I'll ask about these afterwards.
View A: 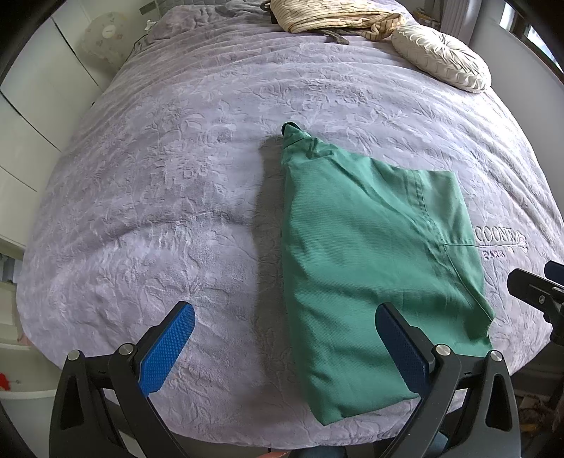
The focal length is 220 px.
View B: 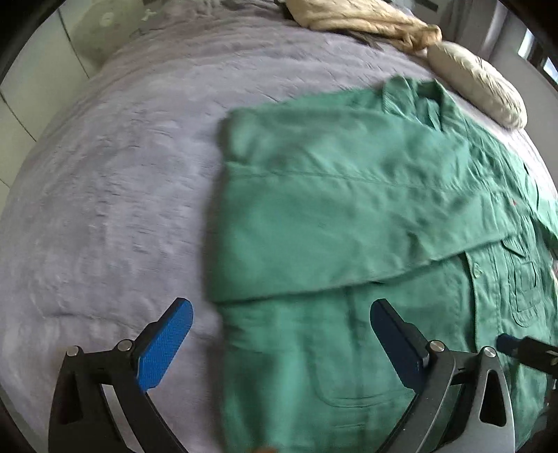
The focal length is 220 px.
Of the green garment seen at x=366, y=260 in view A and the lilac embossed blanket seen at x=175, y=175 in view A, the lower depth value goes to the green garment.
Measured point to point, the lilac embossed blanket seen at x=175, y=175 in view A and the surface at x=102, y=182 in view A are 0.225 meters apart.
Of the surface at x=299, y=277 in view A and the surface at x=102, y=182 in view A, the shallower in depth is the surface at x=299, y=277 in view A.
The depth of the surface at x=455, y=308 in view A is 0.178 meters.
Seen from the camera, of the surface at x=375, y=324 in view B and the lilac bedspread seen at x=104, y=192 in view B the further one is the lilac bedspread seen at x=104, y=192 in view B.
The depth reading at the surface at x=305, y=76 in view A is 0.388 meters.
